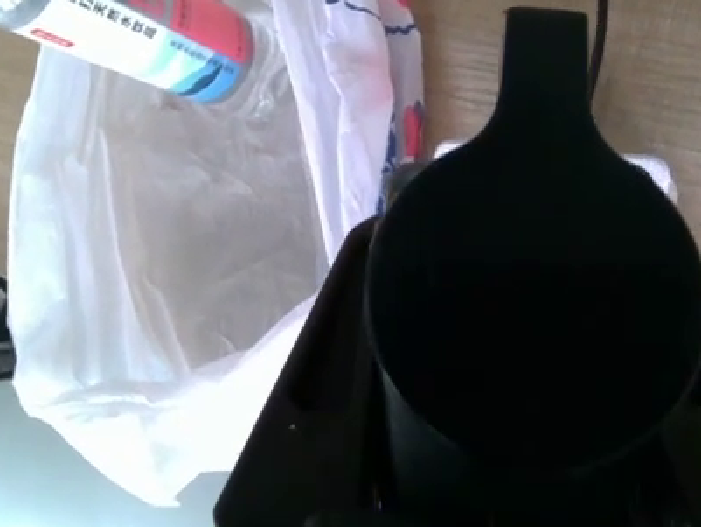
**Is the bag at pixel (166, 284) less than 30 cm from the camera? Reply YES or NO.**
NO

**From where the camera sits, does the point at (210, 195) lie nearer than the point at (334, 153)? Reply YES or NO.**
NO

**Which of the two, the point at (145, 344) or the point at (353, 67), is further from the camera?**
The farther one is the point at (145, 344).

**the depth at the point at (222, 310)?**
About 38.8 cm.

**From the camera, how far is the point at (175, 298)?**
I'd estimate 39.7 cm.

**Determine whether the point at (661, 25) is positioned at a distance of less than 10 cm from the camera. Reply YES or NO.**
NO

